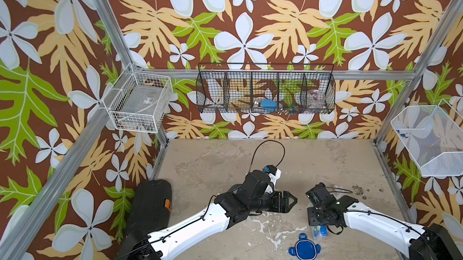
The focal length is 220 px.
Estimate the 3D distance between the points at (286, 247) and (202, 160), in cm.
59.5
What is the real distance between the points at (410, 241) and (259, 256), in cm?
53.8
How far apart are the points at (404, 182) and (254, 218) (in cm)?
72.9
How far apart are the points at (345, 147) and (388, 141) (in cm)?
22.4
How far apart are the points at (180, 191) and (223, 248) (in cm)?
34.2
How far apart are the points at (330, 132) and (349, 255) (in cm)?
65.1
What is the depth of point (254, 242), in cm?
88.6
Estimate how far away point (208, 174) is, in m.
1.098
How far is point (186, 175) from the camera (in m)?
1.091
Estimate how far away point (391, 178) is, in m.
1.130
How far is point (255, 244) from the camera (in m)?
0.878
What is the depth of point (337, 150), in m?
1.193
